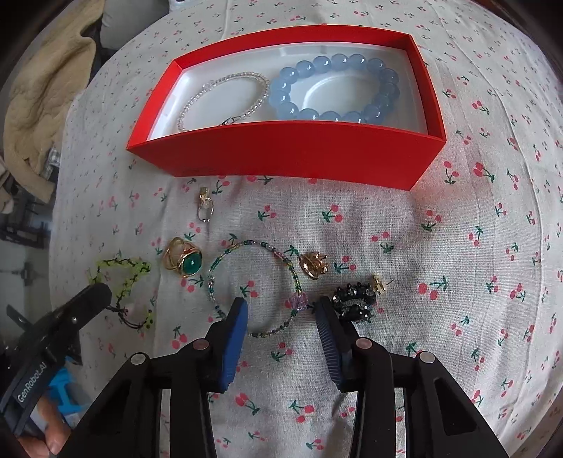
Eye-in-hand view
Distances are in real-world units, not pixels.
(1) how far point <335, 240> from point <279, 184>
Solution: 1.9 in
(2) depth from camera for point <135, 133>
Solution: 4.2 in
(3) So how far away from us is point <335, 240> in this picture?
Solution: 4.6 in
